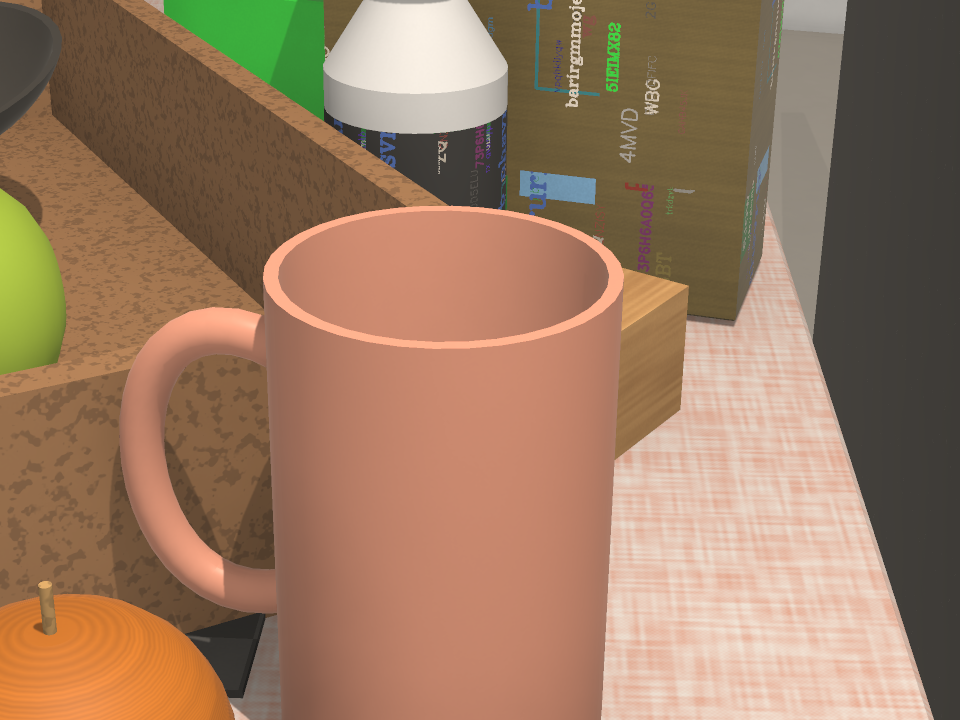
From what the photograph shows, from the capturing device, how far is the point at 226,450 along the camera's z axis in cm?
42.4

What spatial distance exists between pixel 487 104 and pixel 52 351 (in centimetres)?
14.8

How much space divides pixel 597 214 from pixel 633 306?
8.8cm

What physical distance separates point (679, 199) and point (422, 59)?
0.103 meters

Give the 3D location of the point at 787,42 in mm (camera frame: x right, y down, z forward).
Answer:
(628, -648, 3736)

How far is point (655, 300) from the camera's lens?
0.524m

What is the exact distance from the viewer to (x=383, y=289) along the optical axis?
0.405 metres

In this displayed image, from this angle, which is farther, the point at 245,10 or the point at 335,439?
the point at 245,10

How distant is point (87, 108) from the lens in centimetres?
73.5

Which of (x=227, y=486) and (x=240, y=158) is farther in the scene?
(x=240, y=158)

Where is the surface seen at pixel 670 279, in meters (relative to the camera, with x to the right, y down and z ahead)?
(0.063, -0.027, 0.603)

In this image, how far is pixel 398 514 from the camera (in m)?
0.354

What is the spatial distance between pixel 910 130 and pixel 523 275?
1012 mm

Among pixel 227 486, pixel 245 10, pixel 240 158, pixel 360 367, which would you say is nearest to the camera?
pixel 360 367

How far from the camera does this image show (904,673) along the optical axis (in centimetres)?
43.2

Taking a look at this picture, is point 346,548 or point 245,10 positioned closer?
point 346,548

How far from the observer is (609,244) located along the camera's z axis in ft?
1.983

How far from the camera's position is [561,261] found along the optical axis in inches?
15.48

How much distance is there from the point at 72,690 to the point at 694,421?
10.30 inches

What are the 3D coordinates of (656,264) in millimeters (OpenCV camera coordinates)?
(58, -31, 602)

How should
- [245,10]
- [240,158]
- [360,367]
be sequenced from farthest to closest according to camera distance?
[245,10]
[240,158]
[360,367]

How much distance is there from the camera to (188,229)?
65.7 centimetres

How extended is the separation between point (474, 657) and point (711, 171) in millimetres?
257
